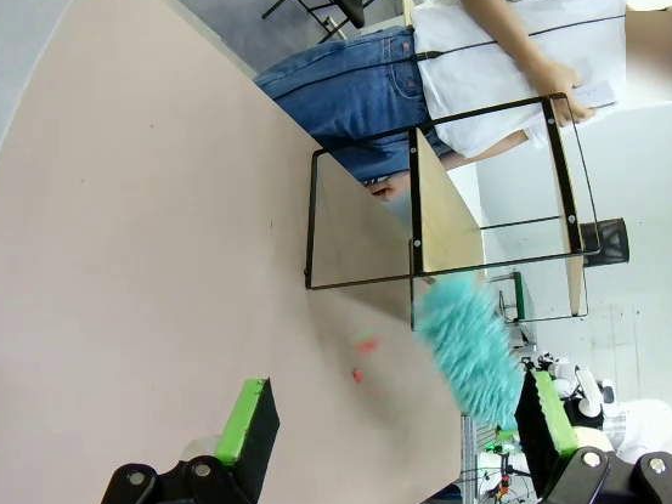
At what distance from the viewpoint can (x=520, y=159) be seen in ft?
8.76

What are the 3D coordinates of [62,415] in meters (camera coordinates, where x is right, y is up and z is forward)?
(-0.197, -0.116, 0.257)

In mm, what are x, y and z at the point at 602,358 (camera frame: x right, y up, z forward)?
(2239, -897, 3161)

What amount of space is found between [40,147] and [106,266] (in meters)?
0.11

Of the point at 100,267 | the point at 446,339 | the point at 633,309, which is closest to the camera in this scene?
the point at 100,267

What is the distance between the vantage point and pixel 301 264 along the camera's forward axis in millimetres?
569

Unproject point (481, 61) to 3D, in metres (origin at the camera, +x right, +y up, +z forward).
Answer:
(0.249, 0.332, 0.684)

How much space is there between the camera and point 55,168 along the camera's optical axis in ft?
0.93

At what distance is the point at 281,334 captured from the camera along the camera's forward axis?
50.6 cm

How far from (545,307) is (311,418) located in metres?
3.45

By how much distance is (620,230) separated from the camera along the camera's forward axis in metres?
0.63

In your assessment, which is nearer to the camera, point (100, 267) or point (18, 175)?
point (18, 175)

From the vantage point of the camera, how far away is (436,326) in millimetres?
547

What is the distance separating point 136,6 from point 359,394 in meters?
0.60

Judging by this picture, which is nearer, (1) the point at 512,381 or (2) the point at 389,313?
(1) the point at 512,381

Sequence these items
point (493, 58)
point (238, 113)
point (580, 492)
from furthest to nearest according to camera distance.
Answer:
point (493, 58)
point (238, 113)
point (580, 492)

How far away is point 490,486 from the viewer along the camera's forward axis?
187.5cm

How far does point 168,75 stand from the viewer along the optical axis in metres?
0.40

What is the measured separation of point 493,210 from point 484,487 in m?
2.10

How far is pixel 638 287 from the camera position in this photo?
3120 millimetres

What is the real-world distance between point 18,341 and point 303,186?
42.3cm

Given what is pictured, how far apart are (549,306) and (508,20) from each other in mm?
3326

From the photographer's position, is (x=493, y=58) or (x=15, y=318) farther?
(x=493, y=58)
